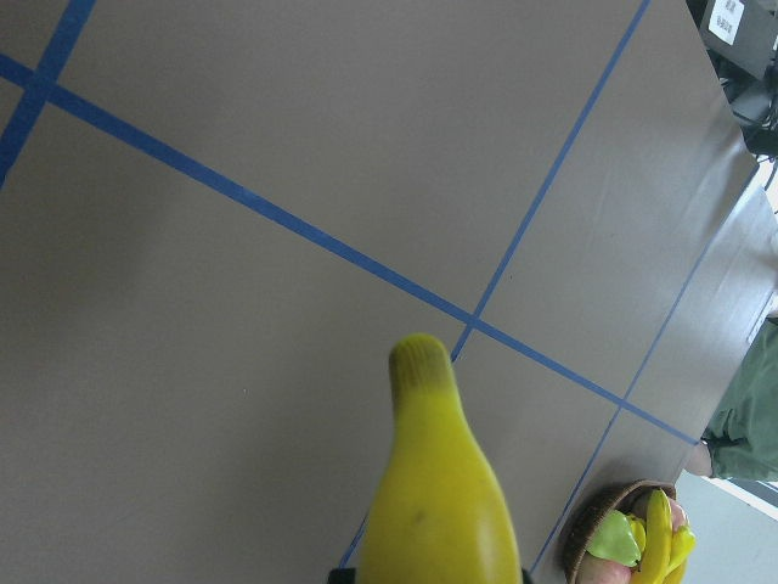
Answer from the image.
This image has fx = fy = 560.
Hey, how wide's the green mango? Give it in millimetres.
Answer: around 69 millimetres
I'd like the distance from the camera to the green mango. Give it in millimetres.
Answer: around 822 millimetres
Report the depth value at the wicker basket. Give it in millimetres.
Answer: around 838 millimetres
